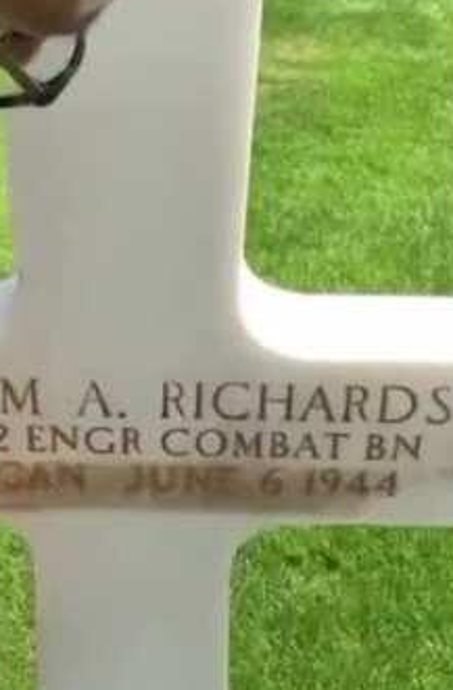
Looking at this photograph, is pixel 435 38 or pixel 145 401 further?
pixel 435 38

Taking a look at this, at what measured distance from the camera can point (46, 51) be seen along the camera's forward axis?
166 cm

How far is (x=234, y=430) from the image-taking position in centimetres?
198

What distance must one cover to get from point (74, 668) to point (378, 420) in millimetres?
407

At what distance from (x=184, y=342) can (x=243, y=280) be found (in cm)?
8

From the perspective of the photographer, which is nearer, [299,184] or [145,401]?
[145,401]

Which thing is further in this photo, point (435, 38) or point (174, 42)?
point (435, 38)

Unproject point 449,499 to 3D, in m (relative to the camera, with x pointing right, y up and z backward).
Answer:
(0.22, -0.15, -2.04)

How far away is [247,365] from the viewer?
6.39ft

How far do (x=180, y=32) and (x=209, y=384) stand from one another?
34 centimetres

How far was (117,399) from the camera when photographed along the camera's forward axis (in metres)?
1.96

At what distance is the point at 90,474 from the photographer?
1999 mm

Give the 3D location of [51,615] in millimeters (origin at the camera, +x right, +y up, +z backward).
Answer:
(-176, -273, -2065)

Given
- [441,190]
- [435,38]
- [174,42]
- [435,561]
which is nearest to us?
[174,42]

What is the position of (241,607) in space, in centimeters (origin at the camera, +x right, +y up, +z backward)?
(2, -41, -323)

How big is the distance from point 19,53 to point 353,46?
5.30 m

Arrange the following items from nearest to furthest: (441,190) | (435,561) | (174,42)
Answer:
(174,42) < (435,561) < (441,190)

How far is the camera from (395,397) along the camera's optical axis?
1.97m

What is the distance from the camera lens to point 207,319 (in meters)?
1.93

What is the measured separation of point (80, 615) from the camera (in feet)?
6.77

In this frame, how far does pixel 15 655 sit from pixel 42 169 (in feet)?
4.74

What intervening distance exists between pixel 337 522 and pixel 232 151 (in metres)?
0.41

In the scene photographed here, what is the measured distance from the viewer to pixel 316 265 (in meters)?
4.47
